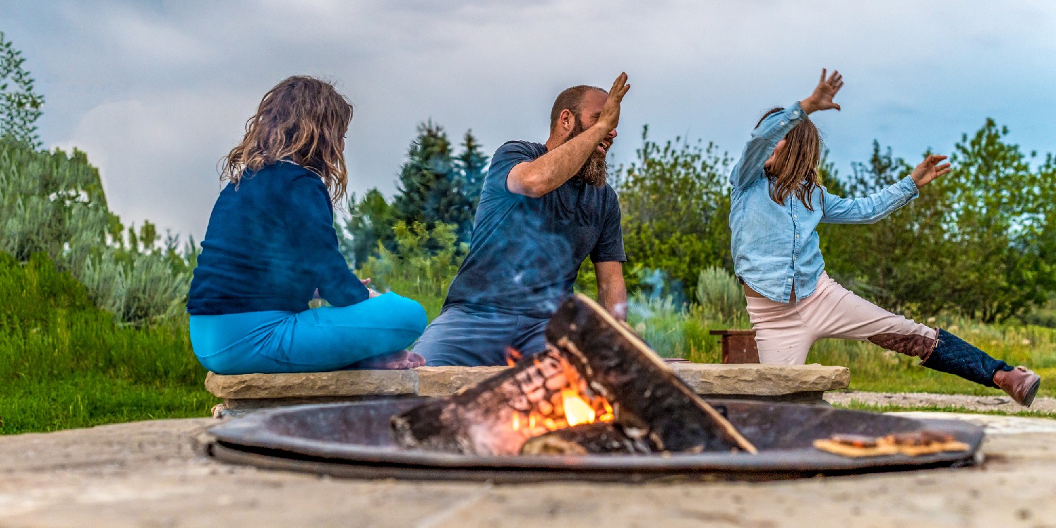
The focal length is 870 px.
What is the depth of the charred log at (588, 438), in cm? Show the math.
Endpoints: (521, 448), (654, 444)
Physical size ≈ 31.4 cm
Size in pixels = √((654 − 521)² + (448 − 444)²) = 133 px
Depth = focal length × physical size / size in pixels = 870 × 31.4 / 133 = 205.4 cm
